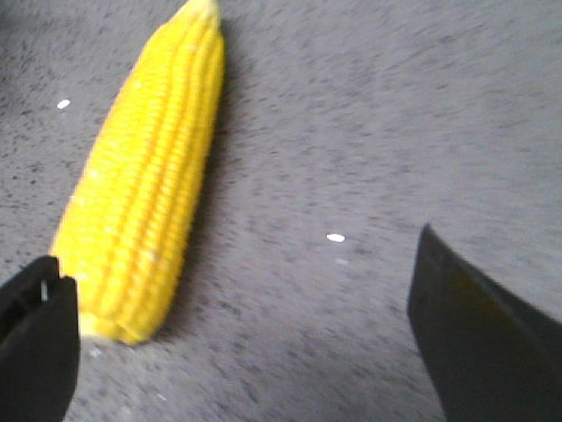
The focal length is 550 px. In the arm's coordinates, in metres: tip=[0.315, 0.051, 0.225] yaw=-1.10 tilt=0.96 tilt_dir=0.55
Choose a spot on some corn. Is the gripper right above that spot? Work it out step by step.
Corn: pixel (119, 242)
Going straight down, the gripper lands at: (280, 395)
Offset right in the image ≈ -0.055 m
Offset up in the image ≈ 0.046 m
Image right, in the arm's axes = (cos(yaw), sin(yaw)) = (cos(-1.10), sin(-1.10)) = (0.454, -0.891)
Image up, in the arm's axes = (-sin(yaw), cos(yaw)) = (0.891, 0.454)
Move = offset right * image right + offset up * image up = -0.055 * (0.454, -0.891) + 0.046 * (0.891, 0.454) = (0.016, 0.070) m
Target = tip + move = (0.315, 0.051) + (0.016, 0.070) = (0.331, 0.121) m
Distance to move = sqrt(0.016^2 + 0.070^2) = 0.072 m
Lined up (within 0.02 m)? 0.072 >= 0.02, so no
